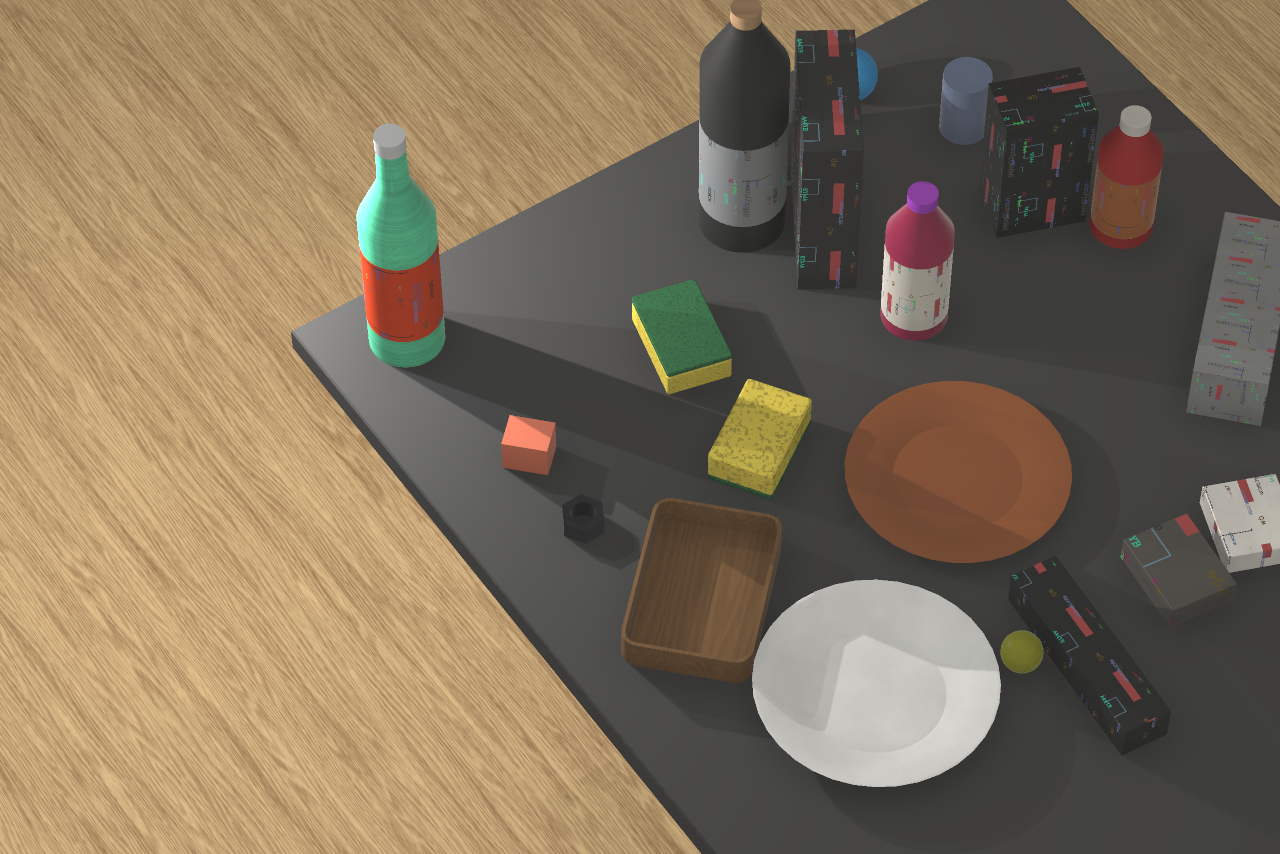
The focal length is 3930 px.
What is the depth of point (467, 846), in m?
4.348
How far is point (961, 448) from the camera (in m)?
3.801
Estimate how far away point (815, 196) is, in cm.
381.5
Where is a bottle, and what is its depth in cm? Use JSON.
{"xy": [743, 133], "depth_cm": 381.4}
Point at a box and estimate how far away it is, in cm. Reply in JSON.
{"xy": [1239, 323], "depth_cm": 381.0}
